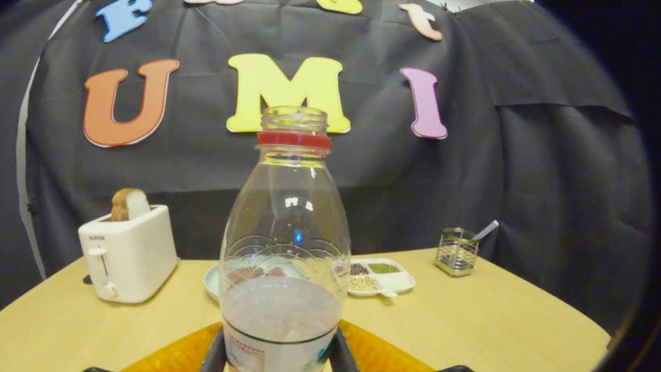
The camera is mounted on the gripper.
* **the bottle at [283, 279] z distance from camera:** 8.9cm
* **the point at [419, 155] camera distance:** 80.5cm
* **the worktop at [474, 318] → the bottle at [283, 279] length:** 39.6cm
